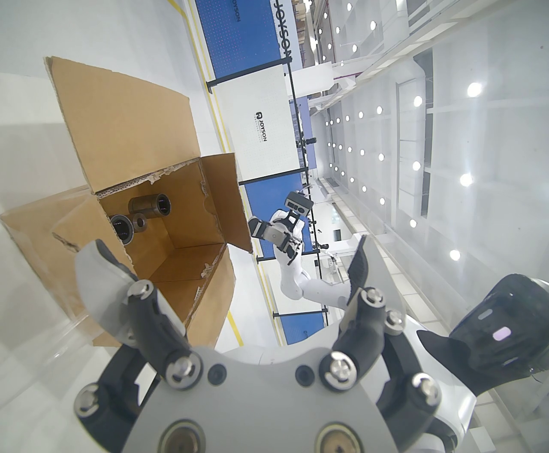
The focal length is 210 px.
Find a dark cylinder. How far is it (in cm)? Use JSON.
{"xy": [155, 205], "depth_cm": 41.4}
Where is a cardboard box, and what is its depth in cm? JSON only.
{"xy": [132, 131], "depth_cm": 24.0}
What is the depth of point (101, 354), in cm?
32.3
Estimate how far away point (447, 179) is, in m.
4.46
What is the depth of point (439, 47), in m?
3.97
